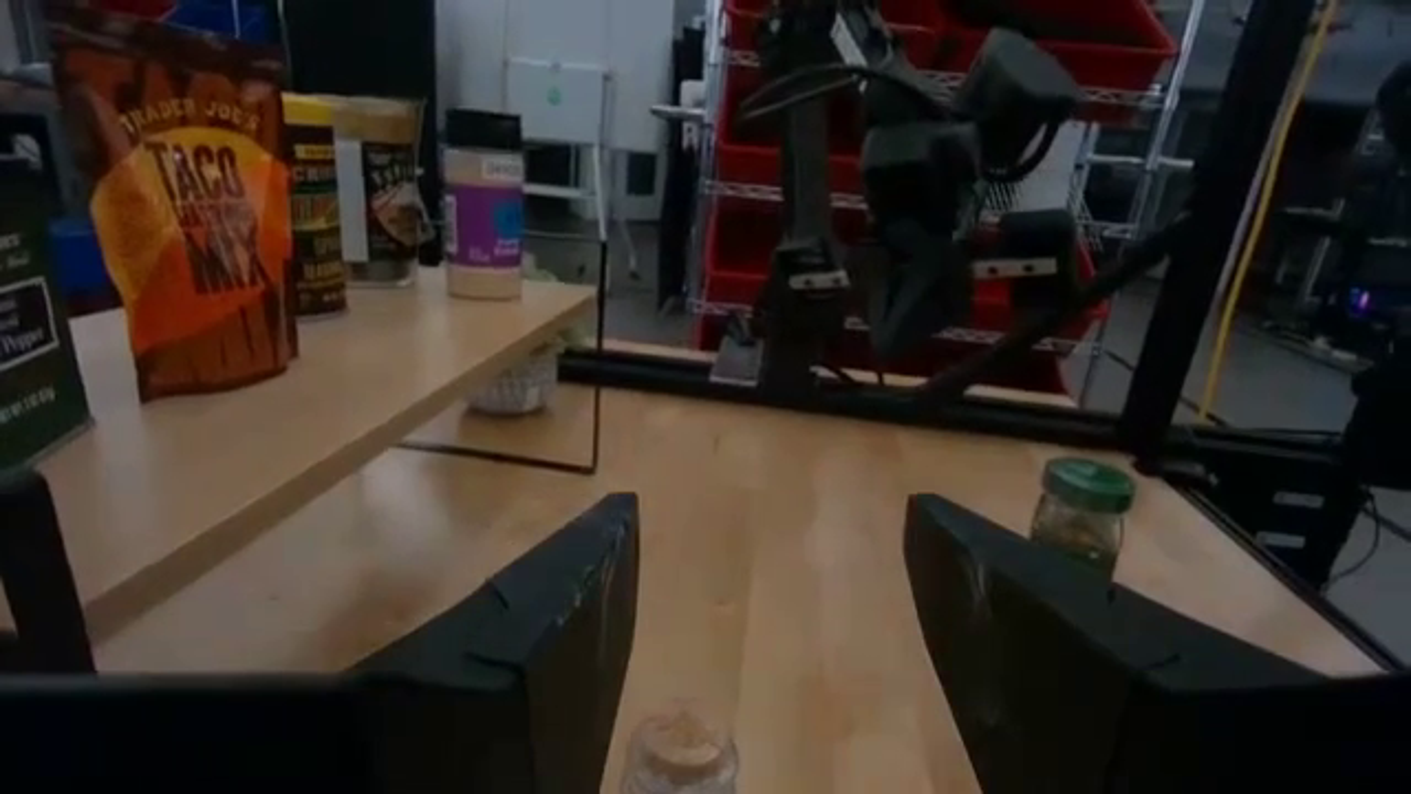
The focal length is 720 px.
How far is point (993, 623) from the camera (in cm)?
8.0
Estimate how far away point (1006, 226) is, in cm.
41.6
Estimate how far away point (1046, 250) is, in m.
0.411
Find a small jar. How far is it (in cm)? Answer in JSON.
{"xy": [677, 757], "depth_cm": 23.0}
